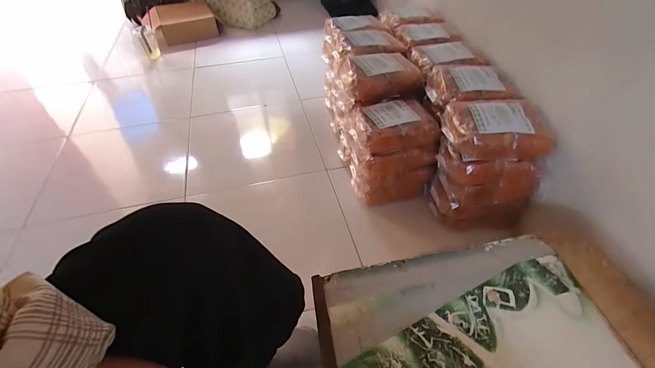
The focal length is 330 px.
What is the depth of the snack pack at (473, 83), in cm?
74.5
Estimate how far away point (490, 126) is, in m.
0.623
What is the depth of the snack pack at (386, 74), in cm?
81.6
